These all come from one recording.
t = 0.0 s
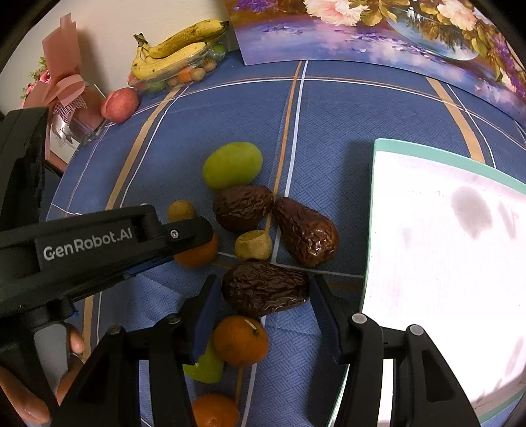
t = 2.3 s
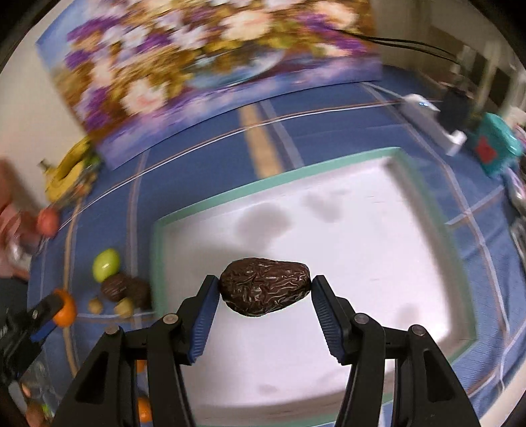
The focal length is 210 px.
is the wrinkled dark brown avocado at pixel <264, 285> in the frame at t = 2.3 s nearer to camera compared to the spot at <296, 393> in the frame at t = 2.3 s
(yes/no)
Yes.
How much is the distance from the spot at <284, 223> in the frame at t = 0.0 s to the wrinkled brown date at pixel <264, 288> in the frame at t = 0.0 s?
About 4.4 cm.
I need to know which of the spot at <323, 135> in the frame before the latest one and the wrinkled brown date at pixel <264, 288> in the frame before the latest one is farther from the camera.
That's the spot at <323, 135> in the frame before the latest one.
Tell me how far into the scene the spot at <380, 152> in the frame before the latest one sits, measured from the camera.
13.3 cm, roughly.
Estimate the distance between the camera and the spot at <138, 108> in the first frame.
It's about 32.6 cm away.
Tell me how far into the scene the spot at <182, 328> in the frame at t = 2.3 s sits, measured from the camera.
Roughly 6.7 cm.
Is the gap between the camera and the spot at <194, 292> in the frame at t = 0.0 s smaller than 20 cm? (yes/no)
Yes.
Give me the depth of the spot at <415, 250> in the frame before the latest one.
It's roughly 11.7 cm from the lens.
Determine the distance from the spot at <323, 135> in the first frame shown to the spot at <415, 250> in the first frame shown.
roughly 12.6 cm
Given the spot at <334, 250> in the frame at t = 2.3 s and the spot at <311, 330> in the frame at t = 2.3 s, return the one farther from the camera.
The spot at <334, 250> in the frame at t = 2.3 s is deeper.
